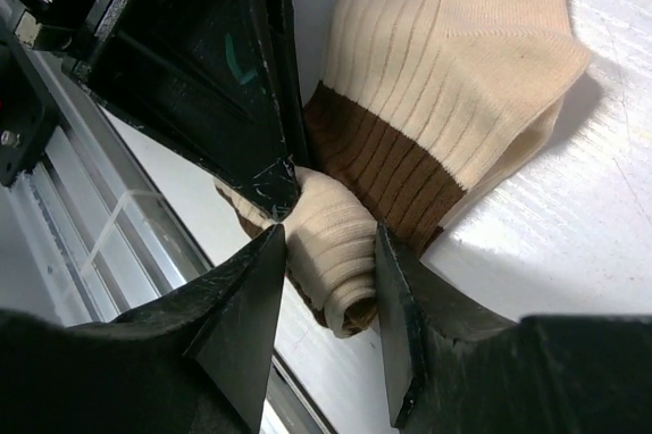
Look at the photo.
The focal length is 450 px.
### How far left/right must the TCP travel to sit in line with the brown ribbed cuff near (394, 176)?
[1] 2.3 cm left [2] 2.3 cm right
[2]

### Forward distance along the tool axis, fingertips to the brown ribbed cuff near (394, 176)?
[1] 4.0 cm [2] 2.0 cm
[2]

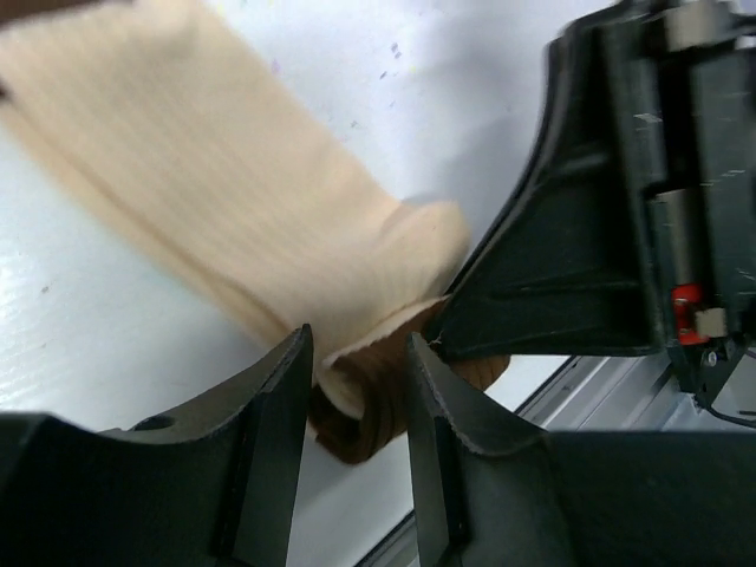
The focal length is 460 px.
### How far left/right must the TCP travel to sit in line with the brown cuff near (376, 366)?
0.6 cm right.

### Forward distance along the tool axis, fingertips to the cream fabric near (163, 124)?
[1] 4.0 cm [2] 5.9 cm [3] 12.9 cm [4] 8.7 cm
[2]

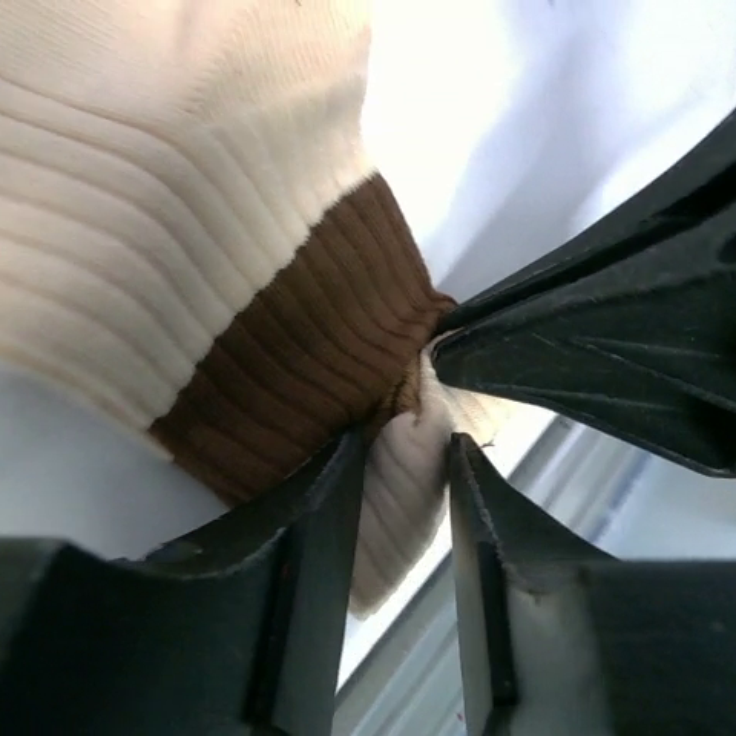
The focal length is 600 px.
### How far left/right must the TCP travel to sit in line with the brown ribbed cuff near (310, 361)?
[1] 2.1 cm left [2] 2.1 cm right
[1]

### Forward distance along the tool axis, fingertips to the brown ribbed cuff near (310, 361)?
0.7 cm.

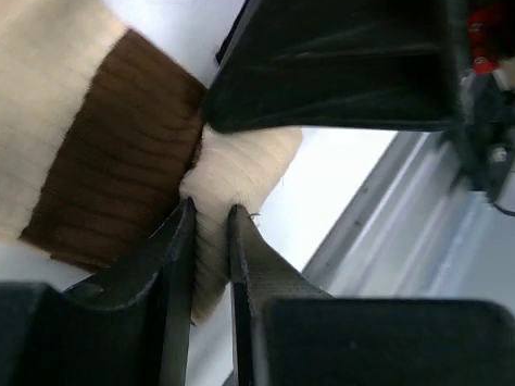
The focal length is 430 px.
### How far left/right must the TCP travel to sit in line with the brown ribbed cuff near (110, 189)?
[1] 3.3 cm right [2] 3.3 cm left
[2]

